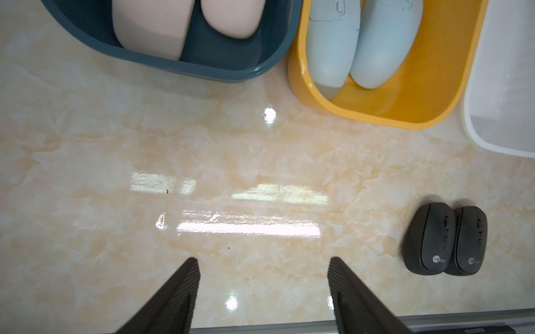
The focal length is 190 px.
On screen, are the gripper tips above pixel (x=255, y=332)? Yes.
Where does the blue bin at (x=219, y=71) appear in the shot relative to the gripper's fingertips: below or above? In the shot, the blue bin at (x=219, y=71) is above the gripper's fingertips.
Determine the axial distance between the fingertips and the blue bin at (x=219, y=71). 81mm in the pointing direction.
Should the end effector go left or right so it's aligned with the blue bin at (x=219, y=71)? It's left for the blue bin at (x=219, y=71).
